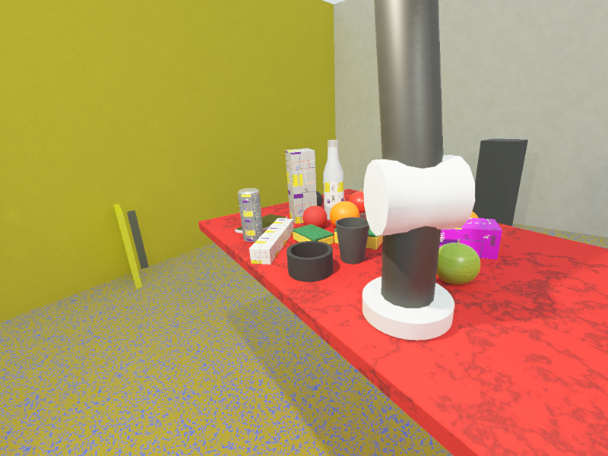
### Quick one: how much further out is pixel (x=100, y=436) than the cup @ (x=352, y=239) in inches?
25.4 in.

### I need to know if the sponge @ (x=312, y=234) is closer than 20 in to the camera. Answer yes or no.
No.

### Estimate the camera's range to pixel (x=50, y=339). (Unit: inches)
74.3 in.

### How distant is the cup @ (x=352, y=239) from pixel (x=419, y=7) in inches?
15.3 in.

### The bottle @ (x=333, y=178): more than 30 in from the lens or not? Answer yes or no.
Yes.

